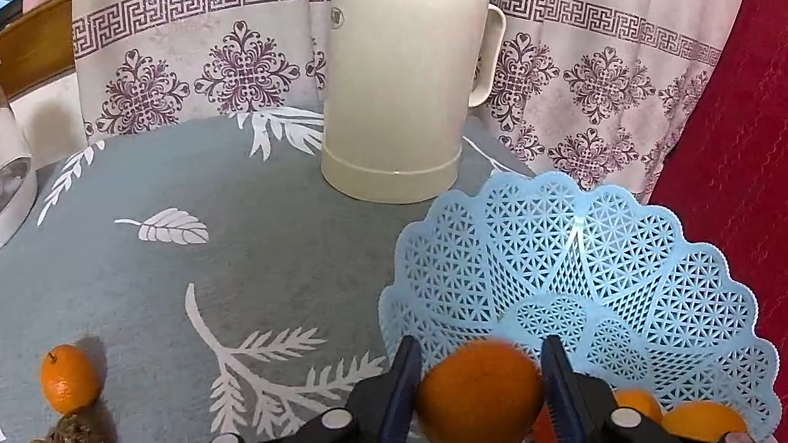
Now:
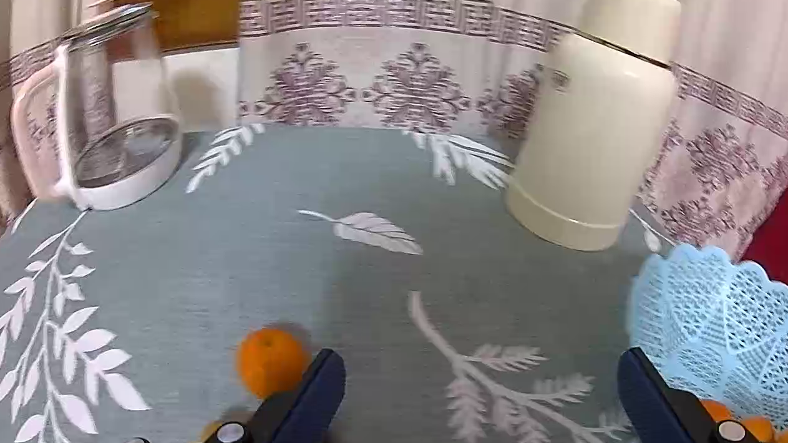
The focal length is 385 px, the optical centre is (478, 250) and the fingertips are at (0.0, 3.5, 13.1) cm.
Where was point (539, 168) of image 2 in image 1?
[336, 119]
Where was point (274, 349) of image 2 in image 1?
[59, 365]
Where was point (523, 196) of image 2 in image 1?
[328, 155]
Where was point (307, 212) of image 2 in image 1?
[121, 221]
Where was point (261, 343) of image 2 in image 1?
[51, 361]
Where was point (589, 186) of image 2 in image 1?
[395, 127]
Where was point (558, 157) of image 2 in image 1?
[351, 102]
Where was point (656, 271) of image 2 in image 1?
[462, 212]
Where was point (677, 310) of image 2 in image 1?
[510, 257]
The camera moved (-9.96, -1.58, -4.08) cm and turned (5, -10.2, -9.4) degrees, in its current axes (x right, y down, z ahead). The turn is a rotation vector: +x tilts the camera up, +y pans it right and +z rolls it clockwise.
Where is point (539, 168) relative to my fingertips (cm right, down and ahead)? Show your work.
Match in image 1: (336, 119)
Lens distortion: too large to triangulate
Depth: about 33.7 cm
Right of the camera: about 5.6 cm
Down from the camera: about -7.4 cm
From the fingertips = (right, down, depth) - fingertips = (5.6, -7.4, 33.7) - (0.0, 3.5, 13.1) = (5.6, -10.9, 20.6) cm
If I closed now, would that point be between the fingertips? no
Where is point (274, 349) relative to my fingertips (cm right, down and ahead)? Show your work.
Match in image 1: (59, 365)
Lens distortion: too large to triangulate
Depth: about 17.1 cm
Right of the camera: about -10.3 cm
Down from the camera: about 5.0 cm
From the fingertips = (right, down, depth) - fingertips = (-10.3, 5.0, 17.1) - (0.0, 3.5, 13.1) = (-10.3, 1.5, 4.0) cm
If I closed now, would that point be between the fingertips? no
